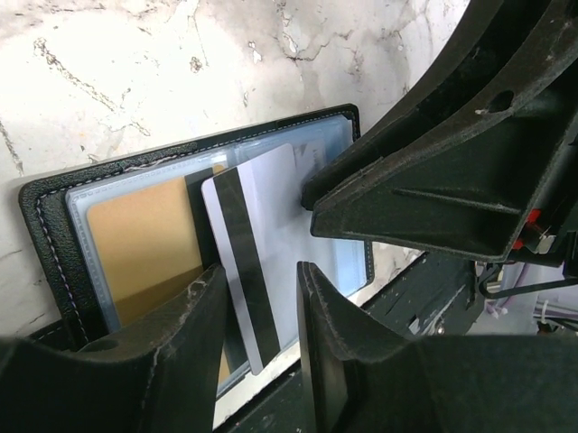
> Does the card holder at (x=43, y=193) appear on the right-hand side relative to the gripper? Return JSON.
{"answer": false}
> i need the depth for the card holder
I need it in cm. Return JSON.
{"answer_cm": 10.6}
